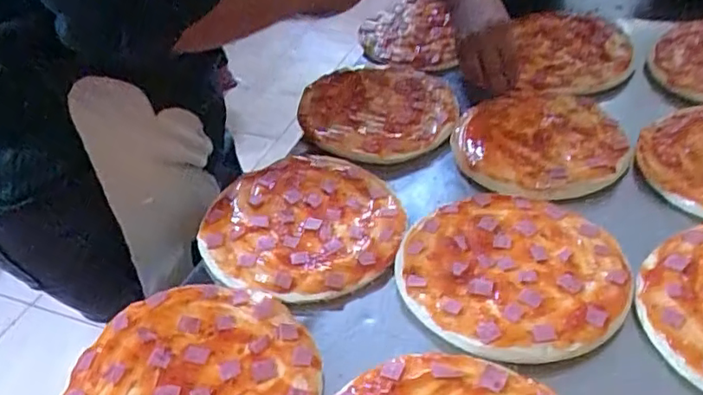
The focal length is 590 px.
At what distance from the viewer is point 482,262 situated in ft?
1.792

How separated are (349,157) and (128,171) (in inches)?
9.73

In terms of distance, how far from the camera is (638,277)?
0.520 m

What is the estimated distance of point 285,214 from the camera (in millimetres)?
616

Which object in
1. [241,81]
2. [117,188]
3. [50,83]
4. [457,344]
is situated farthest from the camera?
[241,81]

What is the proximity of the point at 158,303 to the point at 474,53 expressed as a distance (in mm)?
462

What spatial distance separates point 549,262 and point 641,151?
0.225 metres

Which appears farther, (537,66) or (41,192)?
(537,66)

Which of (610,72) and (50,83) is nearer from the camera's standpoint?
(50,83)

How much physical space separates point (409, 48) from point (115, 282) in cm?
54.2

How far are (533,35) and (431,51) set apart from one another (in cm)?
16.1

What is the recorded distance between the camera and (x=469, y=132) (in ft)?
2.387

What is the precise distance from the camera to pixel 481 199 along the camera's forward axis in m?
0.619

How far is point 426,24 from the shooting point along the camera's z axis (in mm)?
1027

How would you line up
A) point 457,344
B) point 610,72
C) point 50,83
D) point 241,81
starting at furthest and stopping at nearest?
point 241,81 → point 610,72 → point 50,83 → point 457,344

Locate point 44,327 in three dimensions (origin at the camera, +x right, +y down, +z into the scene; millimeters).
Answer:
(-841, 357, 1608)

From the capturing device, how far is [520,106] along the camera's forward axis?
747 millimetres

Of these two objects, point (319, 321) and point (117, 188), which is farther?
point (117, 188)

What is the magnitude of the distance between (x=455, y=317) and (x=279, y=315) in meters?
0.153

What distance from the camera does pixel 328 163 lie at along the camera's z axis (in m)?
0.679

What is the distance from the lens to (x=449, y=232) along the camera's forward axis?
578 mm

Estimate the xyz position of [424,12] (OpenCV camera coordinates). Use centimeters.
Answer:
(12.2, -30.7, 97.4)

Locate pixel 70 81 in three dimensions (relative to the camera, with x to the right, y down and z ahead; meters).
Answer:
(-0.256, -0.105, 0.534)
